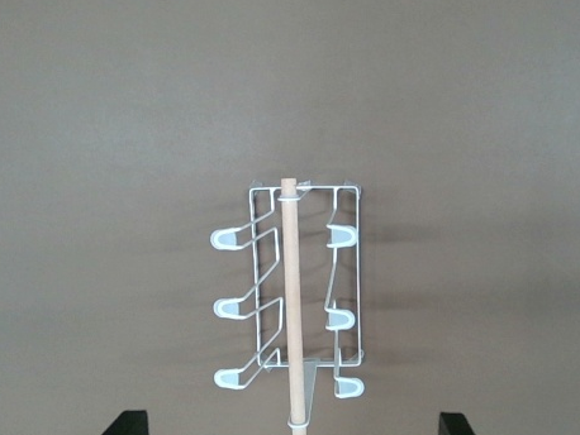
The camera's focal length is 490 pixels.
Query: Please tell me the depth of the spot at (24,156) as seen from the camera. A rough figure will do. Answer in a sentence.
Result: The distance between the lens and the spot at (24,156) is 645 millimeters.
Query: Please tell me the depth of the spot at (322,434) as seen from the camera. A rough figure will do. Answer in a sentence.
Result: The distance between the lens and the spot at (322,434) is 636 millimeters.
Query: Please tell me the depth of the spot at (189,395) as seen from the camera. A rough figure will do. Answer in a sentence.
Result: The distance between the lens and the spot at (189,395) is 652 millimeters.
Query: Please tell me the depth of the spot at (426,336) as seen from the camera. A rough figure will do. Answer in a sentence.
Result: The distance between the lens and the spot at (426,336) is 607 millimeters.
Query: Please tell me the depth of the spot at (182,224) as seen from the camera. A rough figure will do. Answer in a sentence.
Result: The distance between the lens and the spot at (182,224) is 630 millimeters.
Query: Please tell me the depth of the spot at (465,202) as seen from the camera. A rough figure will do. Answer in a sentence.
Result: The distance between the lens and the spot at (465,202) is 586 millimeters.
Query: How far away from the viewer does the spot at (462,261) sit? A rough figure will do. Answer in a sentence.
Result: From where the picture was taken, the spot at (462,261) is about 592 millimeters away.
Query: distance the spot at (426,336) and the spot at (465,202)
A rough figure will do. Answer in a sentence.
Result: A string stretched from the spot at (426,336) to the spot at (465,202) would measure 176 millimeters.
